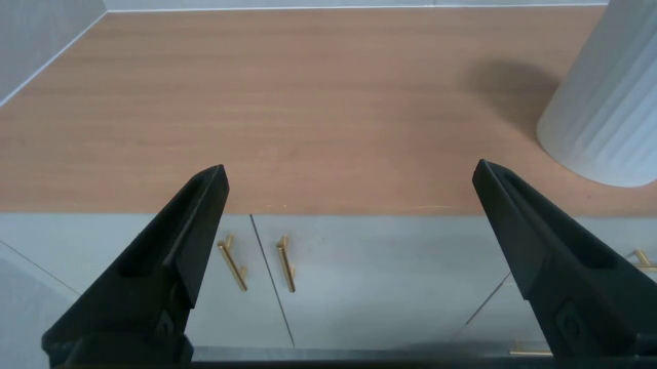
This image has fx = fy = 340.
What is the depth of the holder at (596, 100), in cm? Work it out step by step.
Physical size ≈ 18.7 cm
Opposite edges: (596, 26), (596, 180)
Size in pixels = 180 - 26 = 154 px
Distance = focal length * physical size / size in pixels = 340 * 18.7 / 154 = 41.3 cm
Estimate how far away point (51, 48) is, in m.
0.636
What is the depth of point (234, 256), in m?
0.532
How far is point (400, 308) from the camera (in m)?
0.750
